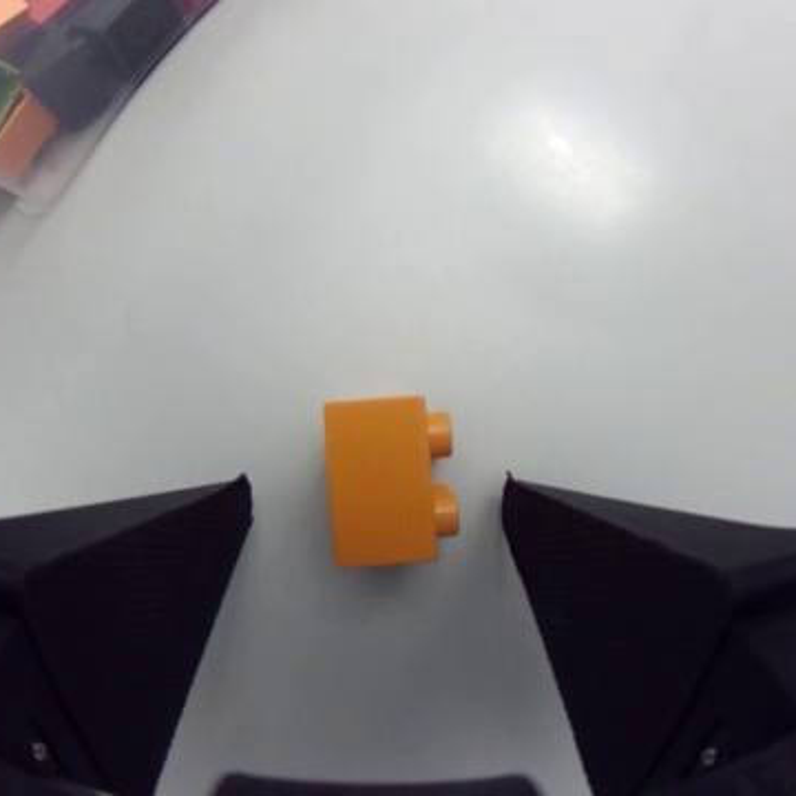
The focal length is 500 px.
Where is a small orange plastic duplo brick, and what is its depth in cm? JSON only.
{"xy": [379, 480], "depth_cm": 9.1}
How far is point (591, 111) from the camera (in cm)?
13.2
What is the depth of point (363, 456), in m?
0.092
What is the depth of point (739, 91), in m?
0.131
